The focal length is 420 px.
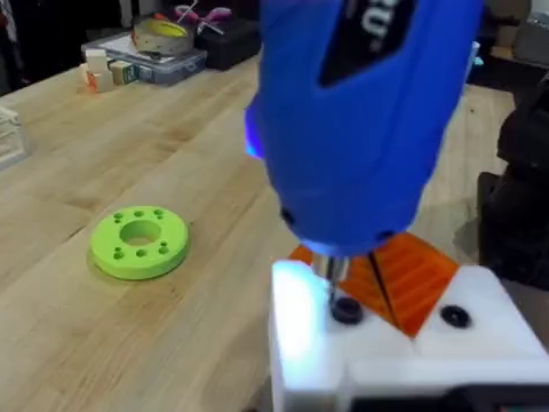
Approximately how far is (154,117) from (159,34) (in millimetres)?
189

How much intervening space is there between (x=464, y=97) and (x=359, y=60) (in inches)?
32.34

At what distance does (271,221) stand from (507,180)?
9.88 inches

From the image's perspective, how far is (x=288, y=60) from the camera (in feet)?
0.322

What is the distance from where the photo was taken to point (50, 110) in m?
0.605

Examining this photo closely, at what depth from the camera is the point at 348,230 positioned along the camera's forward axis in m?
0.120

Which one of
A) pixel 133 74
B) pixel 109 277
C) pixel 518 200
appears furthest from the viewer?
pixel 133 74

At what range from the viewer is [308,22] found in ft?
0.304

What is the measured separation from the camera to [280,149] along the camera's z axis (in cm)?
11.1

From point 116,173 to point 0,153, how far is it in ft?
0.452

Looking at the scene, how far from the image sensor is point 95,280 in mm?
358

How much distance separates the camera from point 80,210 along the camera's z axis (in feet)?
1.418

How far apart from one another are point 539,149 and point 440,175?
183 mm

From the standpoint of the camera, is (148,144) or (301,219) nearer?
(301,219)

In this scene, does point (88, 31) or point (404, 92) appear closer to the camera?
point (404, 92)

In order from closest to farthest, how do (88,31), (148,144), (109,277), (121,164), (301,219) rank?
(301,219)
(109,277)
(121,164)
(148,144)
(88,31)

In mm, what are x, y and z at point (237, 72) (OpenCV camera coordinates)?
(-73, -258, 808)

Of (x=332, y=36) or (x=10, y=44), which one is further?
(x=10, y=44)

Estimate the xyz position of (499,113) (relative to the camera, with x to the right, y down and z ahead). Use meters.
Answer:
(0.403, -0.165, 0.768)

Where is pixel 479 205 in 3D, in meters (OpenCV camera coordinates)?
(0.244, -0.001, 0.508)

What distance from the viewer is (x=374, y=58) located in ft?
0.299

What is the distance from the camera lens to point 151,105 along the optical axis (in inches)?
25.69

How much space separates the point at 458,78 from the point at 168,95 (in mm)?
643
